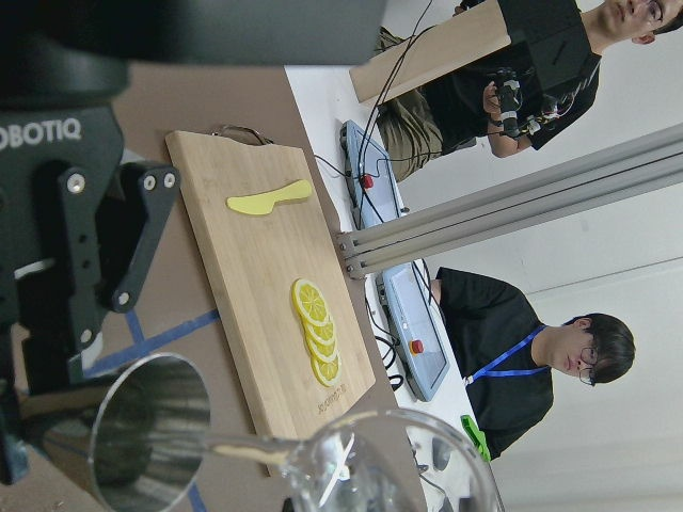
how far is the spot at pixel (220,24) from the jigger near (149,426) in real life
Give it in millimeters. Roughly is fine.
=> ~149 millimetres
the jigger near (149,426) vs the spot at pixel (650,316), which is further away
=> the spot at pixel (650,316)
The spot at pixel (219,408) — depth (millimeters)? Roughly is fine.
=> ~423 millimetres
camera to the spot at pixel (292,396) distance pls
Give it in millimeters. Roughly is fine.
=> ~490 millimetres
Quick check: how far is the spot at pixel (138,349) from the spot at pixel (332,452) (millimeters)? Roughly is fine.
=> ~260 millimetres
